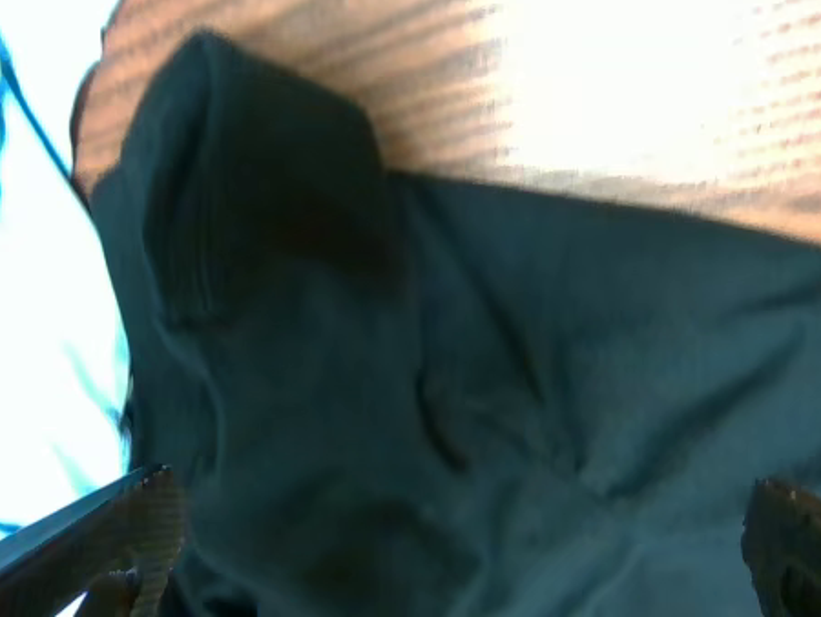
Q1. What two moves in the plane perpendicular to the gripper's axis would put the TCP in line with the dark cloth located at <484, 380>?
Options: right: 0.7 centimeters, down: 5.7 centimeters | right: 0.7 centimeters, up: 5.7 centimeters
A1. right: 0.7 centimeters, down: 5.7 centimeters

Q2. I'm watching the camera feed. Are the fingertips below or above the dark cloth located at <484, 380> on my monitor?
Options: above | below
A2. below

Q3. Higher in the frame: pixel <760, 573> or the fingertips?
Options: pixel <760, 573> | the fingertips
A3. the fingertips

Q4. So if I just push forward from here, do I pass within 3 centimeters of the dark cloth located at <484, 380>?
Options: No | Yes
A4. No

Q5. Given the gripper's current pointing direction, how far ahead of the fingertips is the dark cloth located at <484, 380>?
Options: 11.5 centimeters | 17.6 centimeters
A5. 11.5 centimeters

